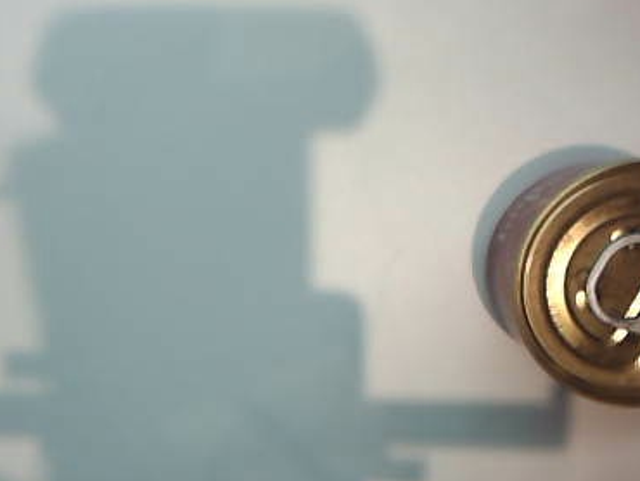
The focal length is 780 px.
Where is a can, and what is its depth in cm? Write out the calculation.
Location: (627, 269)
Opposite edges: (625, 161), (625, 404)
Size in pixels = 404 - 161 = 243 px
Real size ≈ 5.4 cm
Depth = focal length · real size / size in pixels = 780 · 5.4 / 243 = 17.3 cm
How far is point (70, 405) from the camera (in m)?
0.22
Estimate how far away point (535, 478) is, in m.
0.22
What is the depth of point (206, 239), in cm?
21.1
